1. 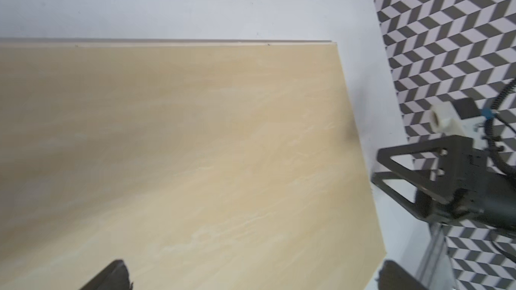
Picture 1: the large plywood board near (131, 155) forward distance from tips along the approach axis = 8 cm.
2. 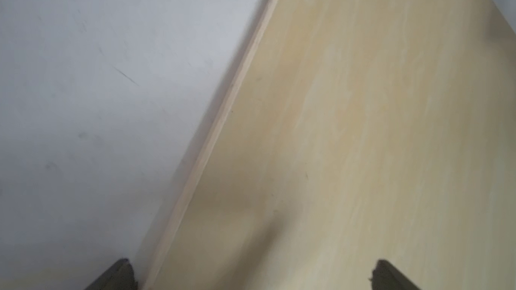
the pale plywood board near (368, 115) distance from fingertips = 11 cm.
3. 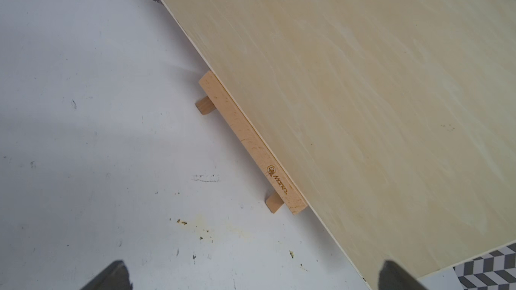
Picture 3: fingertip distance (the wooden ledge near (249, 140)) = 23 cm.
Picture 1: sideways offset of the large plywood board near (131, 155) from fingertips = Left: 7 cm.
